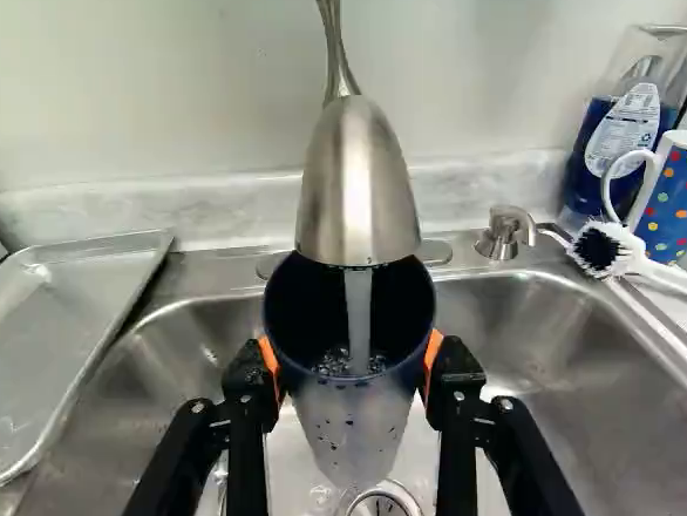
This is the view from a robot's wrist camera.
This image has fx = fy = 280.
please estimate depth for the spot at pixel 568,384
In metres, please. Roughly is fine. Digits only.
0.35

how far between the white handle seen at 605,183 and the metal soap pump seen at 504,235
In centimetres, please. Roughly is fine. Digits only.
13

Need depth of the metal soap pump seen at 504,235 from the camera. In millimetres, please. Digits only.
355

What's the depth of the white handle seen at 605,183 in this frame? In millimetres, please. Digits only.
332

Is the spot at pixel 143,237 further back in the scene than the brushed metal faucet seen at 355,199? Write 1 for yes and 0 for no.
1

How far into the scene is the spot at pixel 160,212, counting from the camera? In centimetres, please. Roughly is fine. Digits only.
41

